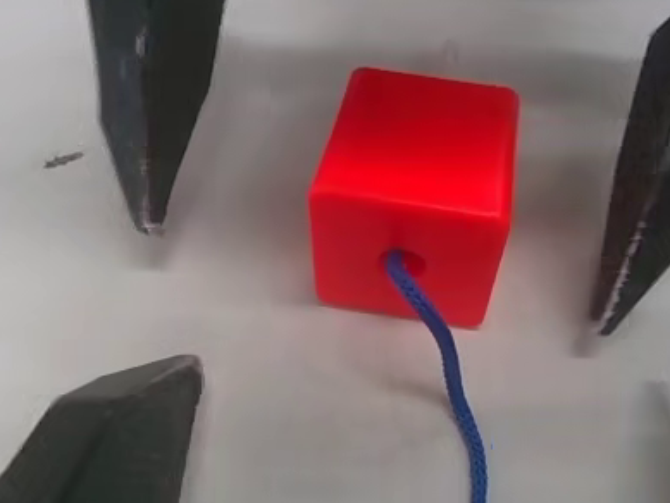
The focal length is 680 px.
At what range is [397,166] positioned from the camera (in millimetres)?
101

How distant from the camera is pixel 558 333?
11.2 centimetres

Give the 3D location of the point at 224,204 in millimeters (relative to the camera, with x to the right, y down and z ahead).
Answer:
(-21, -9, 132)

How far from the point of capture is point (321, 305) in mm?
118

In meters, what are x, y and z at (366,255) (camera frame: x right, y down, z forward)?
(0.005, 0.001, 0.105)

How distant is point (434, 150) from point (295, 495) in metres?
0.055

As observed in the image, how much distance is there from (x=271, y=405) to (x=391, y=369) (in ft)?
0.067

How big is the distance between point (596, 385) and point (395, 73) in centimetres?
6.1

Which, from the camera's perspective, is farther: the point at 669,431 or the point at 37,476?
the point at 669,431

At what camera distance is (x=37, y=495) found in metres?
0.060

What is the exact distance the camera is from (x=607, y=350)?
0.109 meters

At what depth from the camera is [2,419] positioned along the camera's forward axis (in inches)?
4.27

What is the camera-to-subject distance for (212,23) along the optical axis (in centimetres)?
12.1

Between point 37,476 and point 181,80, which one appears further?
point 181,80

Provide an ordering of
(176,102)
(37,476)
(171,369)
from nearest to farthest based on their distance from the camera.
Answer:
1. (37,476)
2. (171,369)
3. (176,102)

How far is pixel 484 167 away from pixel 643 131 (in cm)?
2.5

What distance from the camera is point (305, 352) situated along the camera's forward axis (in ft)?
0.368

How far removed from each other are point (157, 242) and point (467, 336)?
5.9 cm

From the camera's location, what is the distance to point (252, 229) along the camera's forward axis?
12.8 centimetres

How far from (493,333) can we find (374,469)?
3.1 centimetres

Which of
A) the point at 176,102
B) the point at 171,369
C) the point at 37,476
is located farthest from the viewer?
the point at 176,102

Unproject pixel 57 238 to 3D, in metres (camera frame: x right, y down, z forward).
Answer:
(-0.051, -0.002, 0.130)

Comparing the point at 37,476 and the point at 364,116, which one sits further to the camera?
the point at 364,116
